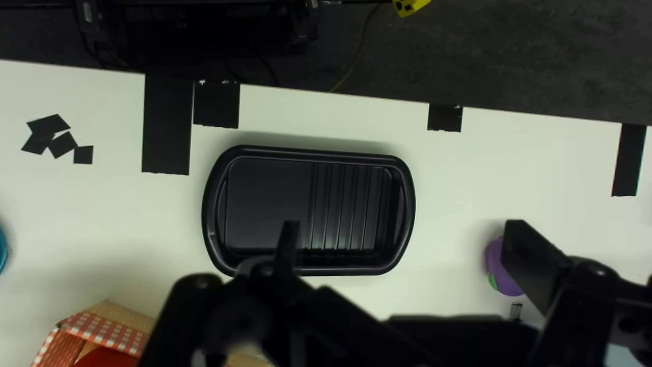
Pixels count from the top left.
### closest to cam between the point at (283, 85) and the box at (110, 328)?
box at (110, 328)

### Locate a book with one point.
No book visible.

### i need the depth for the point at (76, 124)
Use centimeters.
39.0

